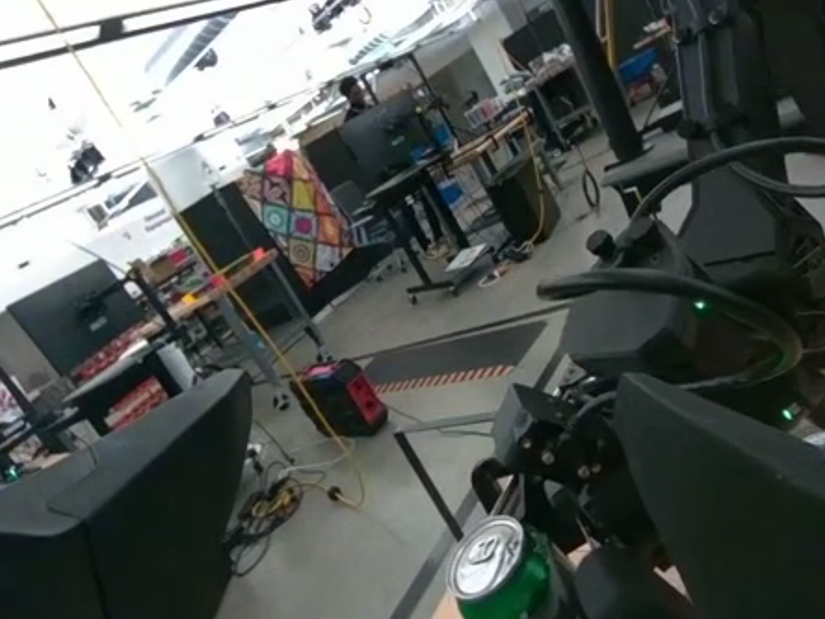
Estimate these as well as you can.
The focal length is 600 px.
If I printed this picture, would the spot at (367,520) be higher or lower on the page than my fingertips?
lower
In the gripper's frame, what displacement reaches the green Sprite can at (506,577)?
right 0.055 m, down 0.192 m and forward 0.147 m
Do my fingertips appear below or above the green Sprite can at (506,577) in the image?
above
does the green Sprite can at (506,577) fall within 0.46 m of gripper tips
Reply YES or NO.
YES
